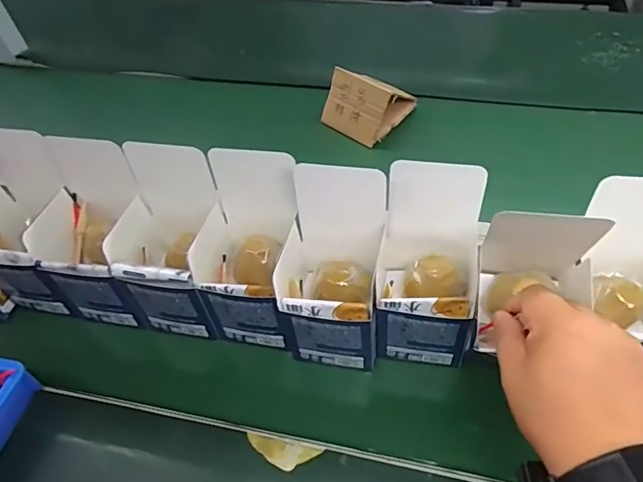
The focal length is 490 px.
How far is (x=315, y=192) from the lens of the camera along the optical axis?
435 millimetres

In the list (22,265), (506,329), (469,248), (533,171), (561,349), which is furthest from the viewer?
(533,171)

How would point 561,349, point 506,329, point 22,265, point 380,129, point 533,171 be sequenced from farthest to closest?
point 533,171 → point 380,129 → point 22,265 → point 506,329 → point 561,349

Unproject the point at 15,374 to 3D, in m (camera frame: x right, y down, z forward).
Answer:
(-0.271, 0.119, 0.447)

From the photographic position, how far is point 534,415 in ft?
0.966

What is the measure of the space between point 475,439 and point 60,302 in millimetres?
445

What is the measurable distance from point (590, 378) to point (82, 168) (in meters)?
0.486

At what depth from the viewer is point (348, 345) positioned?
443mm

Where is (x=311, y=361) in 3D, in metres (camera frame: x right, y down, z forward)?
(-0.009, 0.120, 0.483)

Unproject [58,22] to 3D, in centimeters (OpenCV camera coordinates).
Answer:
(-50.1, -41.8, 96.3)

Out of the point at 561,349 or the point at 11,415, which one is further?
the point at 11,415

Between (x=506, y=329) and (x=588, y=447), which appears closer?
(x=588, y=447)

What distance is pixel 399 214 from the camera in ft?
1.467

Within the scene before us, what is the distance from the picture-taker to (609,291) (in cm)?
40.3

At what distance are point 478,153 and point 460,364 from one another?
43.8 centimetres

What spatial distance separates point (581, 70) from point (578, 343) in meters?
0.656

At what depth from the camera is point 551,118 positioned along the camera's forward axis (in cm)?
73.7

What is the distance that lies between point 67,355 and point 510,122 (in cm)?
68.9

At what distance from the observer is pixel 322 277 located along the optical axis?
0.447 metres

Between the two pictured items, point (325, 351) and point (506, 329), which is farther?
point (325, 351)

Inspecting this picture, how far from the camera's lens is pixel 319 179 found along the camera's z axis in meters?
0.423

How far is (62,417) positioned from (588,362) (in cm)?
45.9

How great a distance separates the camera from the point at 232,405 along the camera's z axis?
501 mm
